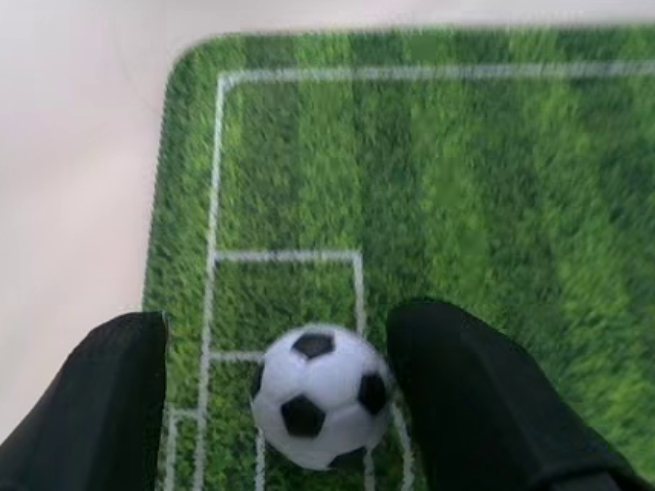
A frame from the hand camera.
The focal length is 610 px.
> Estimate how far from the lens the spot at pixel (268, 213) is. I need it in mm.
127 mm.
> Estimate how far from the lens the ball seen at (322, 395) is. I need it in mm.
93 mm.
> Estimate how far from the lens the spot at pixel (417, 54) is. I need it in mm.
149 mm.
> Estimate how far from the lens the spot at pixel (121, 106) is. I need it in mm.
140 mm.
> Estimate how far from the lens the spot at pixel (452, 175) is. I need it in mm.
134 mm.
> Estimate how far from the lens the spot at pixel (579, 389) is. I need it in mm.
113 mm.
